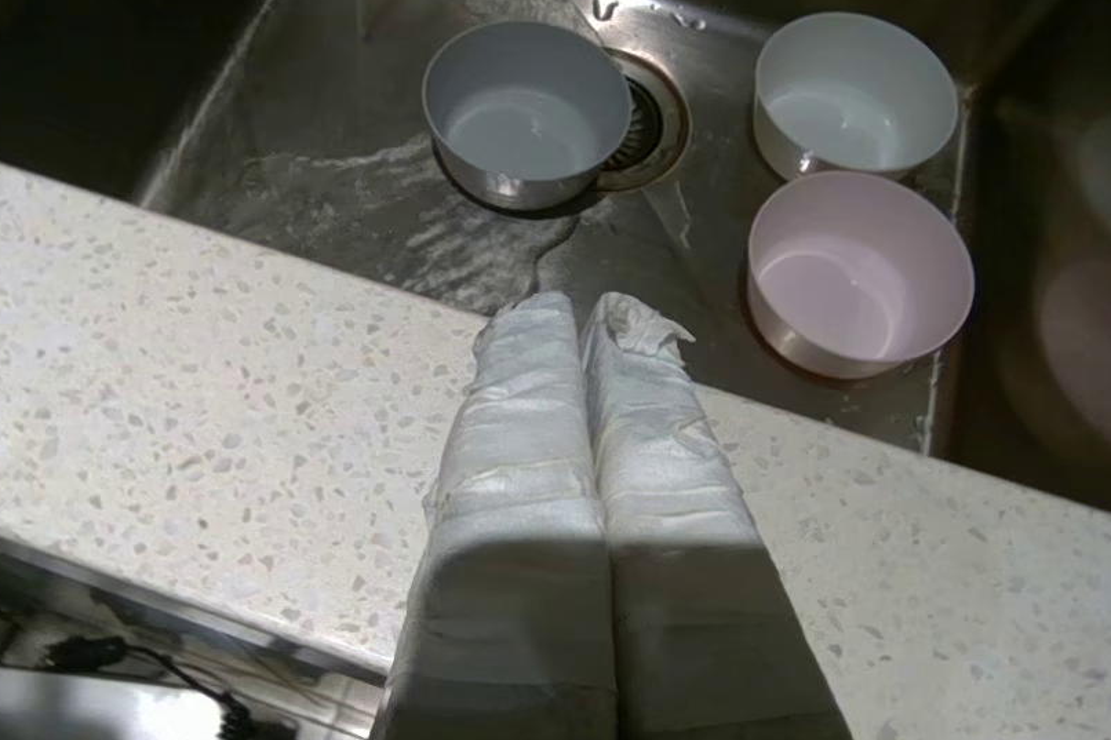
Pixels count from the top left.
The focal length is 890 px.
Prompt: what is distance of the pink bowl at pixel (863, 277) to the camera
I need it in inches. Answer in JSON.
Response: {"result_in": 20.0}

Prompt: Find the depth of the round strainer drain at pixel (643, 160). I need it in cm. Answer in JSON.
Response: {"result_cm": 55.3}

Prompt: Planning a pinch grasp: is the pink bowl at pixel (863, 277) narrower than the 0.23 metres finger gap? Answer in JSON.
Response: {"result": true}

